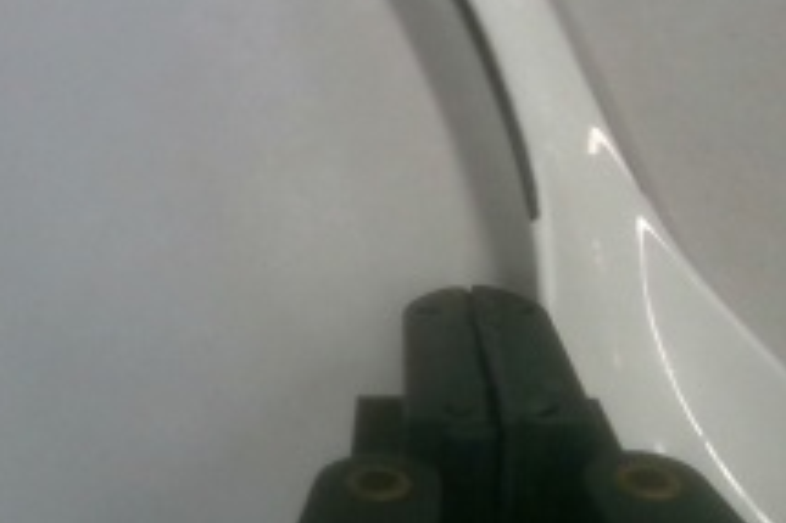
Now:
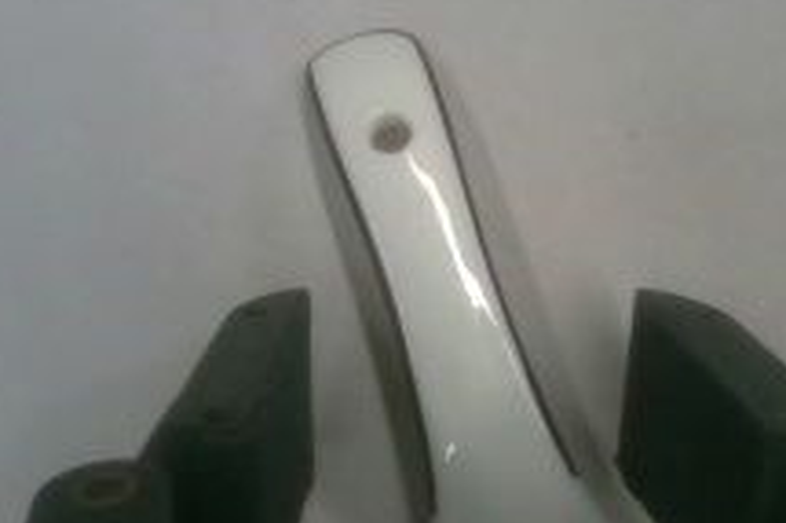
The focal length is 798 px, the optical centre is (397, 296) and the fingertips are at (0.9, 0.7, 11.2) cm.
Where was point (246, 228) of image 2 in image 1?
[296, 46]
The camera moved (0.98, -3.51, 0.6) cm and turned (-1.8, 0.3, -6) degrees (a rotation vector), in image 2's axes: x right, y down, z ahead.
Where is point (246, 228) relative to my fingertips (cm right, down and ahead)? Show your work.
Same point in image 1: (296, 46)
Lens distortion: small
With the camera's turn undone = (296, 46) rotated by (1.8, -0.3, 6) degrees = (319, 9)
Disparity in y = 9 - 228 = -219 px
Pixels from centre = 9 - 296 = -287 px
Depth = (focal length * move down - pixels from centre * move ahead) / disparity = (798 * (-3.51) - (-287) * 0.6) / (-219) = (-2800.98 - (-172.2)) / (-219) = -2628.78 / (-219) = 12.0 cm
Right of the camera = (x - centre x) * depth / focal length = (246 - 397) * 12.0 / 798 = -2.3 cm
Down from the camera = (y - centre y) * depth / focal length = (228 - 296) * 12.0 / 798 = -1.0 cm
Offset = (right, down, depth) - fingertips = (-2.3, -1.0, 12.0) - (0.9, 0.7, 11.2) = (-3.2, -1.7, 0.8) cm
Between the fingers? maybe
